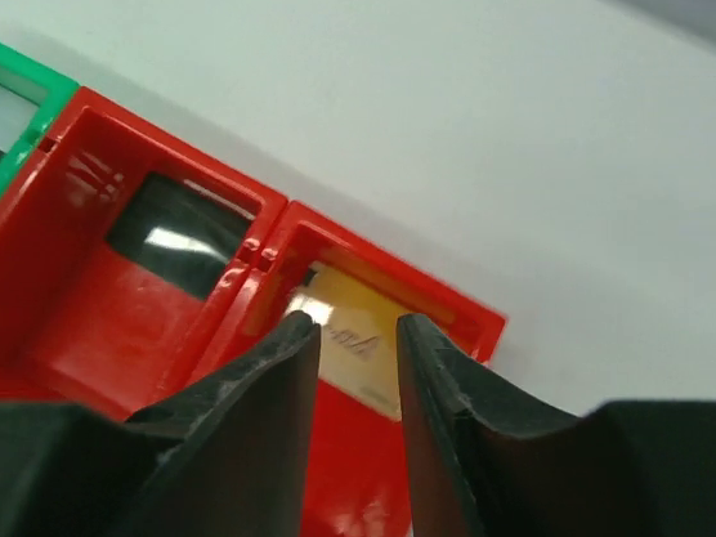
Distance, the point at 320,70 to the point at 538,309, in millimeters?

Estimated: 216mm.

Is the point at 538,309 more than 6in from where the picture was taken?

Yes.

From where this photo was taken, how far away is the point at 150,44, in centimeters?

33.8cm from the camera.

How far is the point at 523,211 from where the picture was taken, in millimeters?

That's 333mm.

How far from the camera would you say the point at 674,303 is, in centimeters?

Roughly 32.8cm from the viewpoint.

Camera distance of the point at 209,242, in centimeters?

Maybe 31.2cm.

